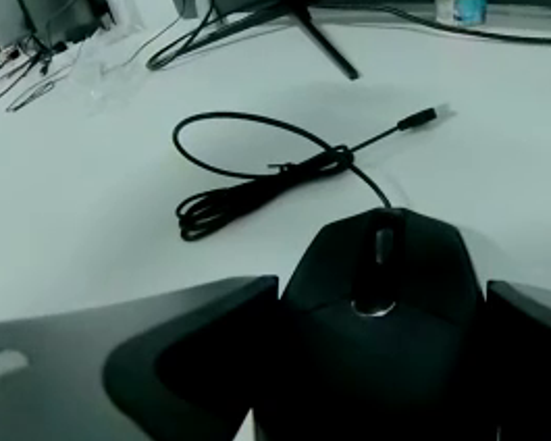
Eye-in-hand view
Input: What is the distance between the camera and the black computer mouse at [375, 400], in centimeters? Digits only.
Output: 7.9
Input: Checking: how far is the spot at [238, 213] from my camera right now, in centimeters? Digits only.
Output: 17.6
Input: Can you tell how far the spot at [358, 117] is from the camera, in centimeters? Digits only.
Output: 19.9
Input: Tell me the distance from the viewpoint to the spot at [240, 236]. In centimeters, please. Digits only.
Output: 17.1
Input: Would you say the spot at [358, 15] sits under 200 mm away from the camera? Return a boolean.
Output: false
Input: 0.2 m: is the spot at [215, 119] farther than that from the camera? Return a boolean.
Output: true
